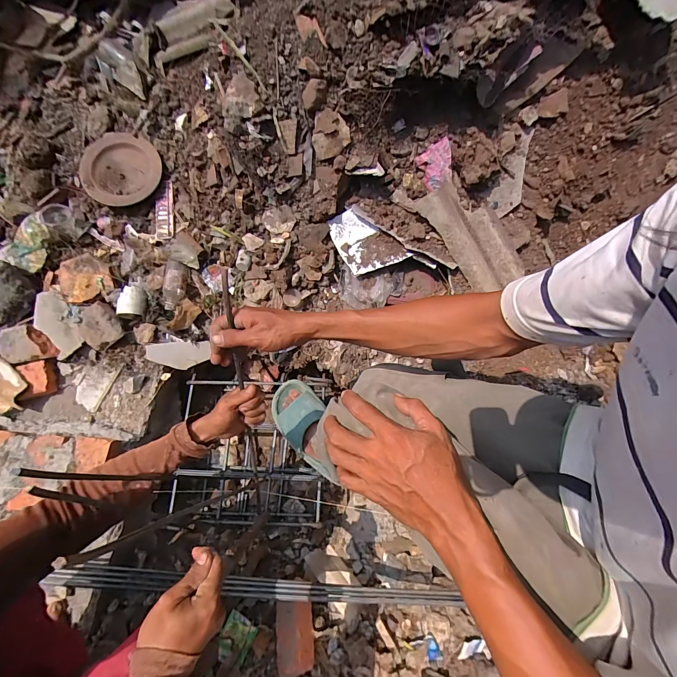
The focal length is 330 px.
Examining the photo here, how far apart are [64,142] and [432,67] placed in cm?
93.6

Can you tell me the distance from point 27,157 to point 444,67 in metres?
0.99

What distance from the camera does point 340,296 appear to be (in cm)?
80.5

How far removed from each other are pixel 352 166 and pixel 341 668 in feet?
3.49

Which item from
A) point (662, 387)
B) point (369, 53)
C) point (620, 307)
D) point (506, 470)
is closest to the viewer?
point (662, 387)

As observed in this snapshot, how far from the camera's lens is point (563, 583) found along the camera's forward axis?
317 mm

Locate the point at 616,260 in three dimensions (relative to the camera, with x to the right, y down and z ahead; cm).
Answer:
(22.8, -6.4, 27.1)

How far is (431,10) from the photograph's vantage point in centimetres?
58.4

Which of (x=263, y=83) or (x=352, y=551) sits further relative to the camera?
(x=352, y=551)

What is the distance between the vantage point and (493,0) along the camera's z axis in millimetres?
586

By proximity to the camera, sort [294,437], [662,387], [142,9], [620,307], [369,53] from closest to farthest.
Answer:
[662,387], [620,307], [369,53], [294,437], [142,9]

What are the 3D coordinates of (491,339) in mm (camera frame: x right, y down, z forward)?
(190, 2, 410)

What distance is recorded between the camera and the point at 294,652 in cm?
68.3

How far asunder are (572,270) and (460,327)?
138 millimetres

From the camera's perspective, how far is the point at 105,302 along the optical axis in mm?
829

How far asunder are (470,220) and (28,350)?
3.563 feet

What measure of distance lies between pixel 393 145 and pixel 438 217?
0.18 metres

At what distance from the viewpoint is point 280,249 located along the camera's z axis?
0.77 metres

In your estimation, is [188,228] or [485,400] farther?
[188,228]

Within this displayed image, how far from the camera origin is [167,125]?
0.86 metres

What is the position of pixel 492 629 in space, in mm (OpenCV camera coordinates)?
(122, 230, 261)

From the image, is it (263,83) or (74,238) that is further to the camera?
(74,238)

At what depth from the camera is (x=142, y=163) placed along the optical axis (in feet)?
2.74
